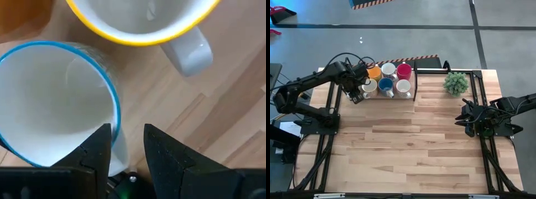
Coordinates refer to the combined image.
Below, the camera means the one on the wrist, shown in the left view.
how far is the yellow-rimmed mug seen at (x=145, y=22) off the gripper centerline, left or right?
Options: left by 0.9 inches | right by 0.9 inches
right by 0.9 inches

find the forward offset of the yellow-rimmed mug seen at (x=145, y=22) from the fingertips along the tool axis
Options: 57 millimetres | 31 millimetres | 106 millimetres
106 millimetres

